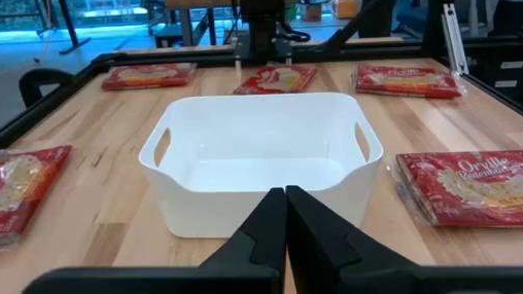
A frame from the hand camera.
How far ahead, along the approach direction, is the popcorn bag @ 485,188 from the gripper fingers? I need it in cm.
20.8 centimeters
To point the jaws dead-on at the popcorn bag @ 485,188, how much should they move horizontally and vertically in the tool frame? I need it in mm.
right 230 millimeters and down 105 millimeters
